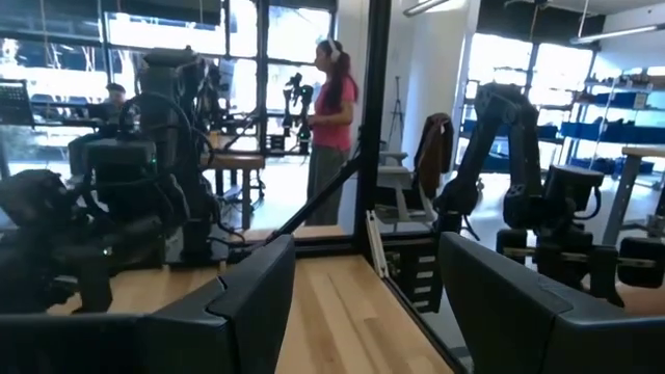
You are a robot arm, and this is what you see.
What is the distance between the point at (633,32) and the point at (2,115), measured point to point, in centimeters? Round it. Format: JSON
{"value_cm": 751}
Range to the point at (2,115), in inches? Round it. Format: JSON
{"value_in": 130}
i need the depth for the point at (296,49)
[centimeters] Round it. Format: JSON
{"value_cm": 359}
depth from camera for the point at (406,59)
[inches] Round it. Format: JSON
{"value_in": 166}
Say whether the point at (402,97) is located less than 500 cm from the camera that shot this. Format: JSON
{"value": true}
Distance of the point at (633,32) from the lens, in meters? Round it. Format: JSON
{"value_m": 4.48}
